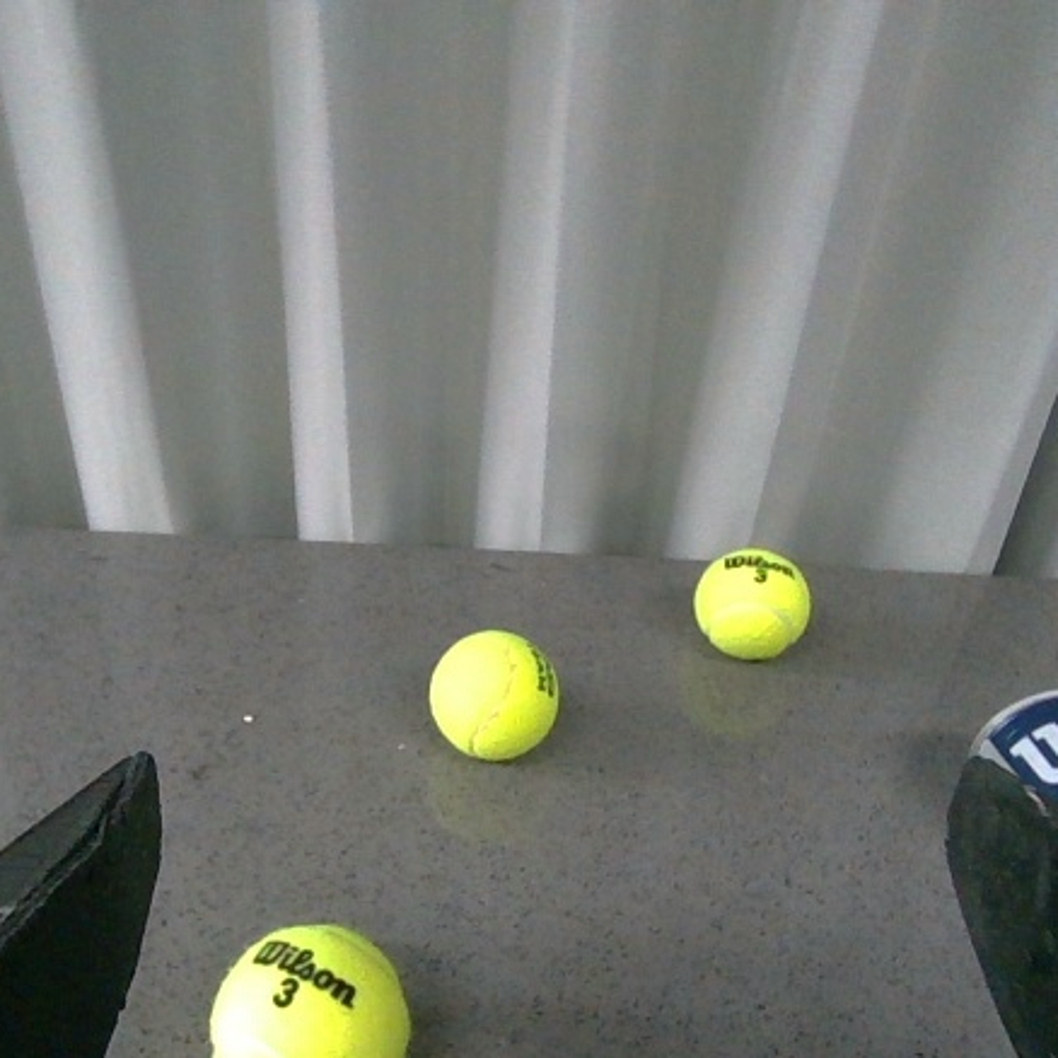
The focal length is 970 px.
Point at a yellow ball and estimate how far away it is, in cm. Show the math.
Position in the image: (310, 1020)
Edge pixels: (211, 1031), (409, 1031)
Size in pixels = 409 − 211 = 198 px
Real size ≈ 6.7 cm
Depth = focal length × real size ÷ size in pixels = 970 × 6.7 ÷ 198 = 32.8 cm
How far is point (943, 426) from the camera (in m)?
0.663
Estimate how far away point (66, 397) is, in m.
0.666
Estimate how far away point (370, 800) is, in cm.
48.0
